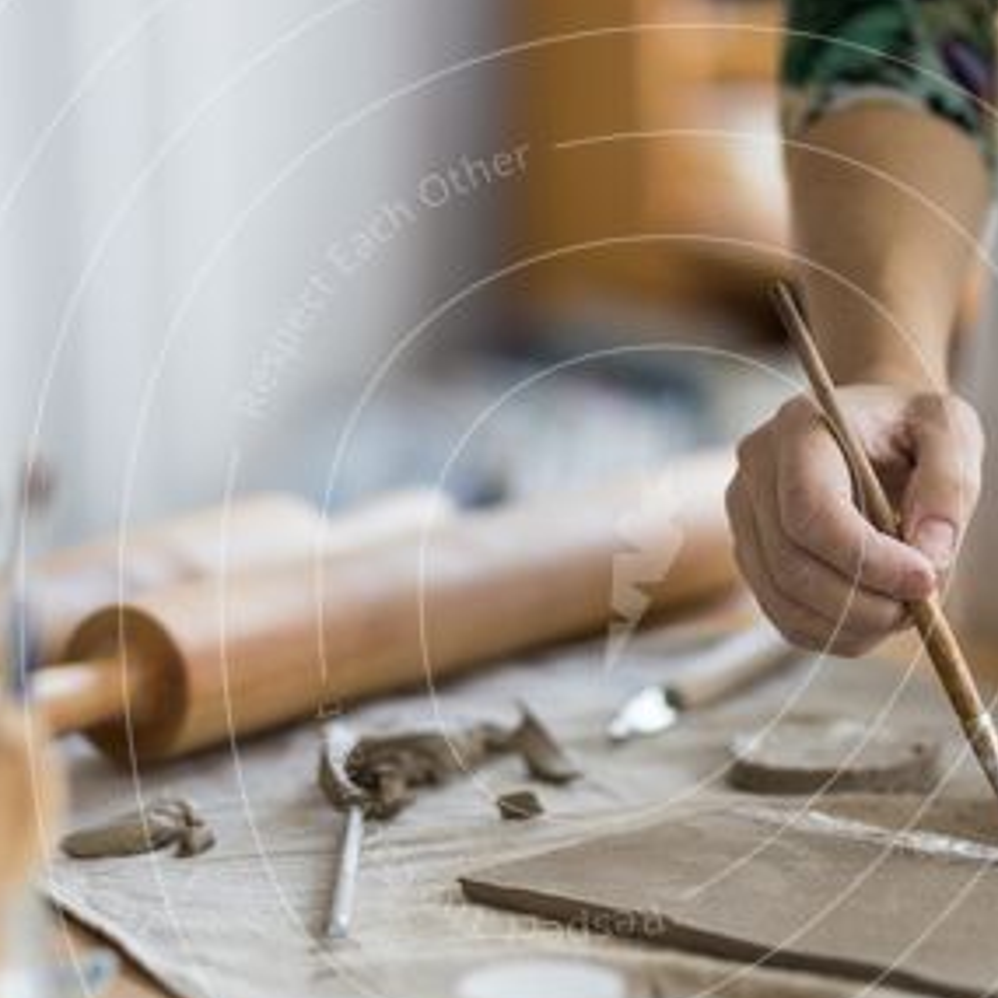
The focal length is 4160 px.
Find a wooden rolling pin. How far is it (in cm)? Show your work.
Pixel: (386, 611)
Edges: (43, 709), (723, 520)
Apparent span = √((723 - 43)² + (709 - 520)²) = 706 px
Real span ≈ 23.3 cm
Depth = focal length · real span / apparent span = 4160 · 23.3 / 706 = 137.3 cm
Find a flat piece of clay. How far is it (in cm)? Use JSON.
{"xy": [961, 905], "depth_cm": 118.8}
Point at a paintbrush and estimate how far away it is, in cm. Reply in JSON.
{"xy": [919, 611], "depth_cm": 128.5}
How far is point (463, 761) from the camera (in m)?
1.305
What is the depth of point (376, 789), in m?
1.276
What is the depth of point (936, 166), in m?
1.474
